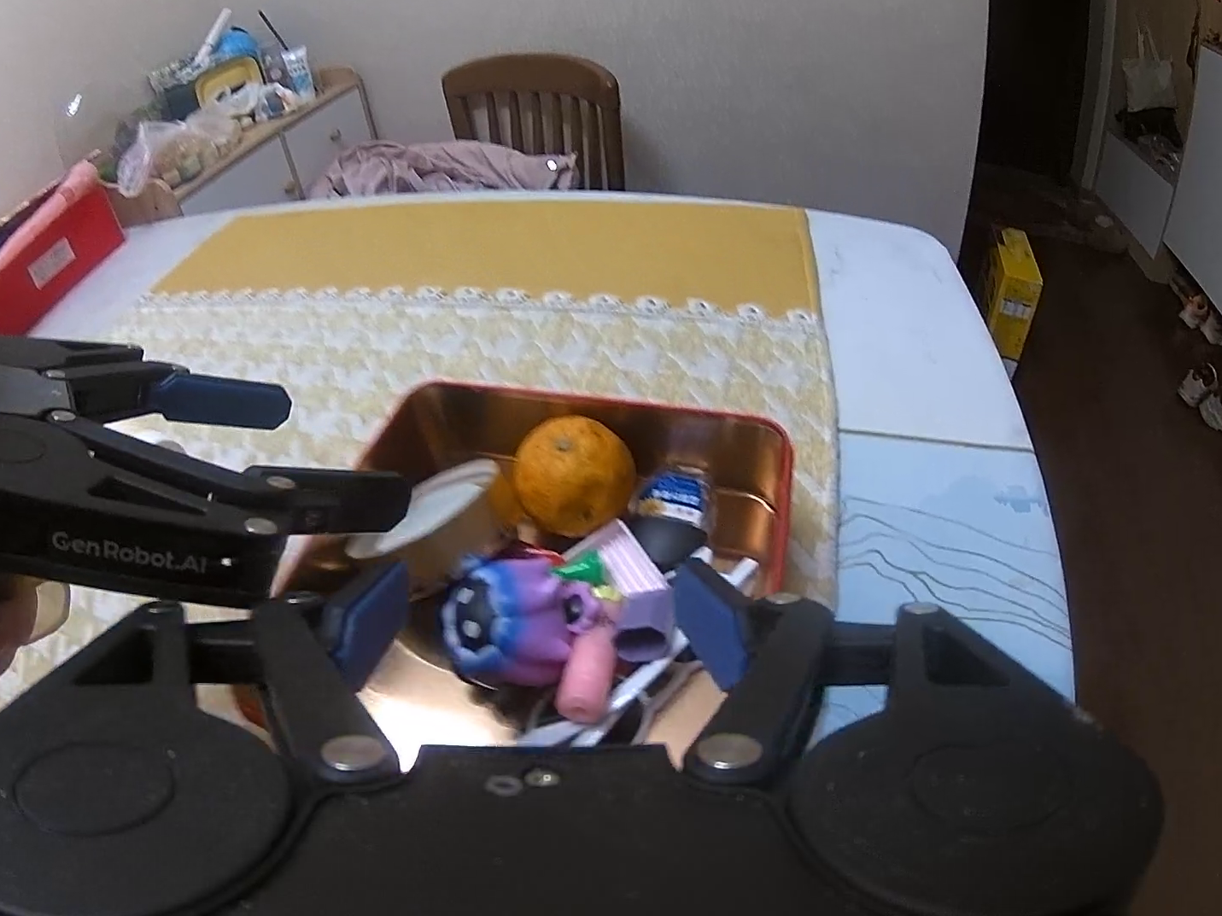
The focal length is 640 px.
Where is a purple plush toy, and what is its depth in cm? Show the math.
Position in the image: (512, 619)
Opposite edges: (521, 559), (521, 684)
Size in the image = 684 − 559 = 125 px
Actual size ≈ 4.7 cm
Depth = focal length × actual size ÷ size in the image = 640 × 4.7 ÷ 125 = 24.1 cm
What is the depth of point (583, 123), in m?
1.08
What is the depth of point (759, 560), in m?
0.28
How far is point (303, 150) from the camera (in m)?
1.09
